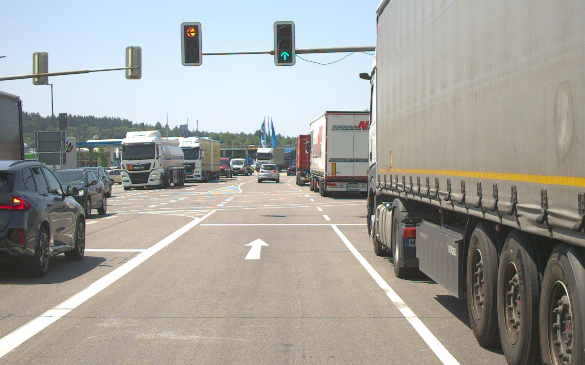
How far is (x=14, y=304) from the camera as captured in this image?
39.0 feet

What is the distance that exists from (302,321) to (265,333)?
0.92m

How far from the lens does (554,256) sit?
22.8 feet

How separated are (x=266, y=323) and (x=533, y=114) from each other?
4454 mm

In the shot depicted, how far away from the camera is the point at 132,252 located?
1931 centimetres

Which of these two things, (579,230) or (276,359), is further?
(276,359)

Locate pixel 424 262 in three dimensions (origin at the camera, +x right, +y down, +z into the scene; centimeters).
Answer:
(168, 101, 1367)

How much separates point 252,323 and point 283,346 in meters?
1.51

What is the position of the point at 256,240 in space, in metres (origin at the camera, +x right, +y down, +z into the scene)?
(-0.75, 1.20, 22.17)

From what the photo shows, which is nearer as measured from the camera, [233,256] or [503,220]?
[503,220]

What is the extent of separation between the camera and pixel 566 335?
21.0 ft

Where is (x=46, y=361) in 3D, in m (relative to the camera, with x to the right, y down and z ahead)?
(-1.95, 1.42, 8.53)

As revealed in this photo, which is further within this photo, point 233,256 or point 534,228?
point 233,256

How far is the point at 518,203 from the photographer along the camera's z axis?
725 cm

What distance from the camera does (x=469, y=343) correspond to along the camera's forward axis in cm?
943

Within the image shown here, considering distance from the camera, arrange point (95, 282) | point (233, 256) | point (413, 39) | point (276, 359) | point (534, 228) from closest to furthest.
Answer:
point (534, 228) < point (276, 359) < point (413, 39) < point (95, 282) < point (233, 256)

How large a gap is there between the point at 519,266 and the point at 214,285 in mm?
6527

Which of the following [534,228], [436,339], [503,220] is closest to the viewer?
[534,228]

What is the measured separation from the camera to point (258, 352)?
8.85 m

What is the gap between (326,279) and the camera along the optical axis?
14.7 metres

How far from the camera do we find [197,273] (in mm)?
15610

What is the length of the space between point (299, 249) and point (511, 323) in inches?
478

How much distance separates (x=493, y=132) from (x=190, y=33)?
2614cm
